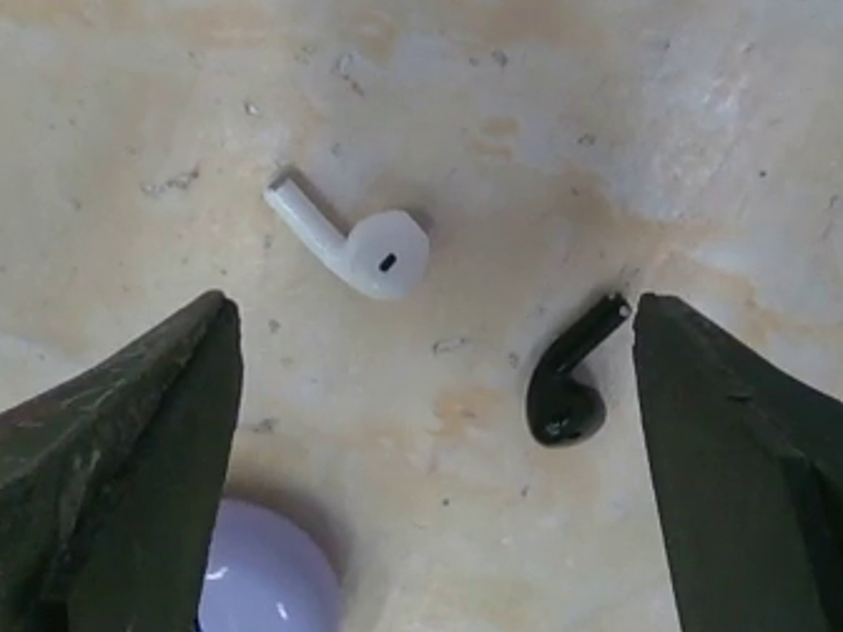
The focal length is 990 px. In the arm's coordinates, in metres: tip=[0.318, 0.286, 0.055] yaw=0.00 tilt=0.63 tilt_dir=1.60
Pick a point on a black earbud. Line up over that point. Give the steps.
Black earbud: pixel (565, 412)
Spot straight below the gripper: (452, 230)
Error right in the picture ≈ 0.023 m
Error up in the picture ≈ -0.035 m
Picture right, in the arm's axes = (cos(yaw), sin(yaw)) = (cos(0.00), sin(0.00)) = (1.000, 0.000)
Picture up, in the arm's axes = (-sin(yaw), cos(yaw)) = (0.000, 1.000)
Move = error right * picture right + error up * picture up = 0.023 * (1.000, 0.000) + (-0.035) * (0.000, 1.000) = (0.023, -0.035) m
Target = tip + move = (0.318, 0.286) + (0.023, -0.035) = (0.341, 0.251) m
Distance to move = sqrt(0.023^2 + (-0.035)^2) = 0.042 m
Lined up before moving (within 0.02 m)? 0.042 >= 0.02, so no
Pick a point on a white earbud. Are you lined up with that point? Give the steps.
White earbud: pixel (382, 257)
Spot straight below the gripper: (452, 230)
Error right in the picture ≈ -0.013 m
Error up in the picture ≈ -0.004 m
Picture right, in the arm's axes = (cos(yaw), sin(yaw)) = (cos(0.00), sin(0.00)) = (1.000, 0.000)
Picture up, in the arm's axes = (-sin(yaw), cos(yaw)) = (0.000, 1.000)
Move = error right * picture right + error up * picture up = -0.013 * (1.000, 0.000) + (-0.004) * (0.000, 1.000) = (-0.013, -0.004) m
Target = tip + move = (0.318, 0.286) + (-0.013, -0.004) = (0.305, 0.282) m
Distance to move = sqrt((-0.013)^2 + (-0.004)^2) = 0.014 m
Lined up (within 0.02 m)? 0.014 < 0.02, so yes
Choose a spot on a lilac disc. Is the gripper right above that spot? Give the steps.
Lilac disc: pixel (272, 593)
Spot straight below the gripper: (452, 230)
Error right in the picture ≈ -0.034 m
Error up in the picture ≈ -0.070 m
Picture right, in the arm's axes = (cos(yaw), sin(yaw)) = (cos(0.00), sin(0.00)) = (1.000, 0.000)
Picture up, in the arm's axes = (-sin(yaw), cos(yaw)) = (0.000, 1.000)
Move = error right * picture right + error up * picture up = -0.034 * (1.000, 0.000) + (-0.070) * (0.000, 1.000) = (-0.034, -0.070) m
Target = tip + move = (0.318, 0.286) + (-0.034, -0.070) = (0.284, 0.216) m
Distance to move = sqrt((-0.034)^2 + (-0.070)^2) = 0.078 m
Lined up (within 0.02 m)? 0.078 >= 0.02, so no
